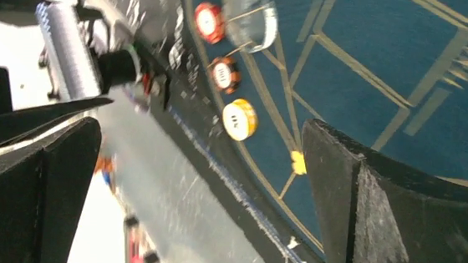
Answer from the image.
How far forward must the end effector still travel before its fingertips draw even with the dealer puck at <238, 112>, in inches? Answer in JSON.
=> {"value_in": 5.3}
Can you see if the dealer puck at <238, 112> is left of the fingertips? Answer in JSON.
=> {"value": false}
